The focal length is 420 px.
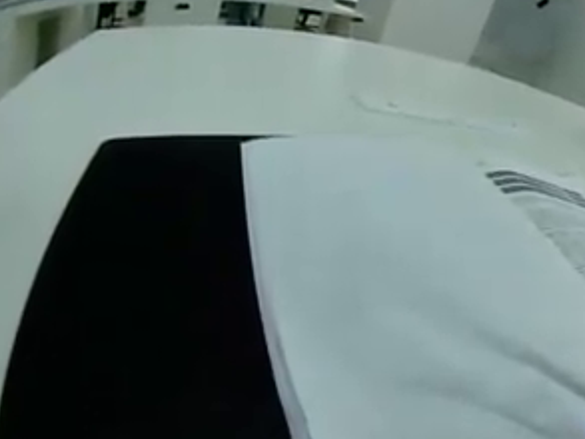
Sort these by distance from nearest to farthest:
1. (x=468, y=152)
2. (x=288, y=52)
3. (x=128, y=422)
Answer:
(x=128, y=422) < (x=468, y=152) < (x=288, y=52)

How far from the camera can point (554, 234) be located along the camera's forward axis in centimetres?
25.4

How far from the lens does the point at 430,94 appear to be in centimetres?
58.7

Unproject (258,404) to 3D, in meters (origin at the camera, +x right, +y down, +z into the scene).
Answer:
(-0.014, 0.061, 0.135)

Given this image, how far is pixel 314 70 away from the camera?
1.905 feet

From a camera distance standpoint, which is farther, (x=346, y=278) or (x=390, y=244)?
(x=390, y=244)

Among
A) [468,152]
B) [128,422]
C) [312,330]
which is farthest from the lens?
[468,152]

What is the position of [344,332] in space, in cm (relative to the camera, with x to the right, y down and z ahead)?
(2.0, 4.5, 16.4)

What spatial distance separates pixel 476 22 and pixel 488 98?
2.514 m

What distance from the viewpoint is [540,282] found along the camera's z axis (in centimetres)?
20.3

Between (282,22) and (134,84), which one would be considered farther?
(282,22)

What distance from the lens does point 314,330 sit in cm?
16.4

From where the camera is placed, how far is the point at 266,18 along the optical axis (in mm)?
4628

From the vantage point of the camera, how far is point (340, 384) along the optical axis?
0.141 m

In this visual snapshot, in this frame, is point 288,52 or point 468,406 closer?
point 468,406

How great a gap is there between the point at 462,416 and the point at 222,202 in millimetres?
172

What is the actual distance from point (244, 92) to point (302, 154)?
17.0 cm

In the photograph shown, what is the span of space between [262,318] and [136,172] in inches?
6.06

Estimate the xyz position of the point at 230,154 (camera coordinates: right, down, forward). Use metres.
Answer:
(-0.046, -0.047, 0.301)

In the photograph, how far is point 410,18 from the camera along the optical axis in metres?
2.576

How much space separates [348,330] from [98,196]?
0.569ft

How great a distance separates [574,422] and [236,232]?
0.183m

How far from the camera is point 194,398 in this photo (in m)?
0.135
